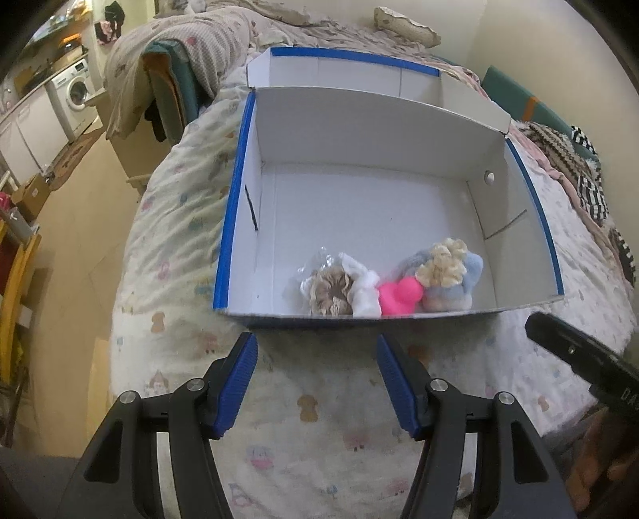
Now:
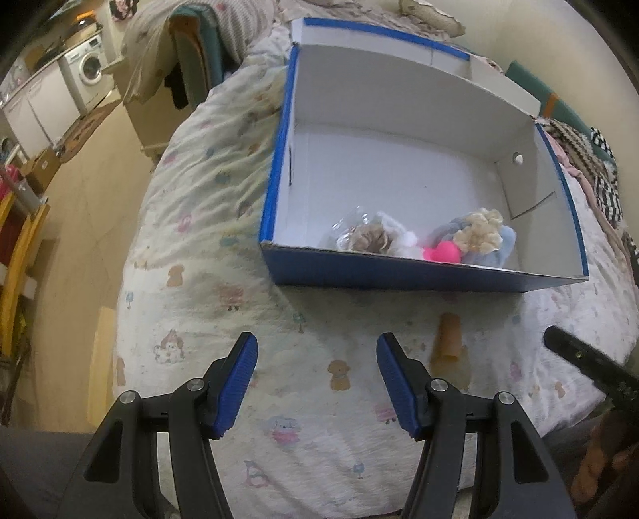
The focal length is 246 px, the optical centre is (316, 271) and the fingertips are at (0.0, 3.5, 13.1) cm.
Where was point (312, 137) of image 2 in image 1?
[279, 178]
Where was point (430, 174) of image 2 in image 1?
[396, 205]
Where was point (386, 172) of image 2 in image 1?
[351, 208]
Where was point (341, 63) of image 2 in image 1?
[299, 104]
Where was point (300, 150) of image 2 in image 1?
[268, 192]
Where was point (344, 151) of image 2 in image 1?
[309, 191]
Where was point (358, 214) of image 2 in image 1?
[322, 256]
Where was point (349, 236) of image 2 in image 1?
[312, 279]
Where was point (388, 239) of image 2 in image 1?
[350, 280]
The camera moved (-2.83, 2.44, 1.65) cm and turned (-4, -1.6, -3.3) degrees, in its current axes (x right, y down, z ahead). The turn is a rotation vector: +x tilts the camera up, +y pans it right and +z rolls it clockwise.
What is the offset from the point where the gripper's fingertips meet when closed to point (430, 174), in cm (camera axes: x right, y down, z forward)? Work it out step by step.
Match in image 1: (396, 205)
Lens distortion: too large to triangulate
Depth ≈ 28.0 cm
Right of the camera ≈ 14.9 cm
Down from the camera ≈ -12.8 cm
From the fingertips = (right, down, depth) − fingertips = (14.9, -12.8, 28.0) − (0.0, 3.5, 13.1) = (14.9, -16.3, 14.9) cm
Is that point where the fingertips would close? no
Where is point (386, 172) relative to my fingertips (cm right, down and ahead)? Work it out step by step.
Match in image 1: (351, 208)
Lens distortion: too large to triangulate
Depth ≈ 27.4 cm
Right of the camera ≈ 8.5 cm
Down from the camera ≈ -12.1 cm
From the fingertips = (right, down, depth) − fingertips = (8.5, -12.1, 27.4) − (0.0, 3.5, 13.1) = (8.5, -15.6, 14.3) cm
Is that point where the fingertips would close? no
